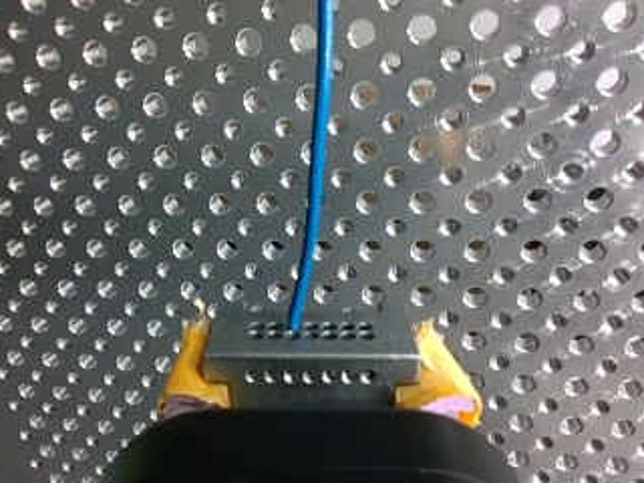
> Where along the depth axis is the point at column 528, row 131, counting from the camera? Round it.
21cm.
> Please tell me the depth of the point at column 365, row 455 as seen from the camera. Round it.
7cm.
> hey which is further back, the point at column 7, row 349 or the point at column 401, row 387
The point at column 7, row 349.
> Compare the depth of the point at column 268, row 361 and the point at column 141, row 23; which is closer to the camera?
The point at column 268, row 361.
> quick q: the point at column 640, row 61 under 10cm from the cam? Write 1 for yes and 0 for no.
0
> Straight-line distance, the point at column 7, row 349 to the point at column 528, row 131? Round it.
26cm.
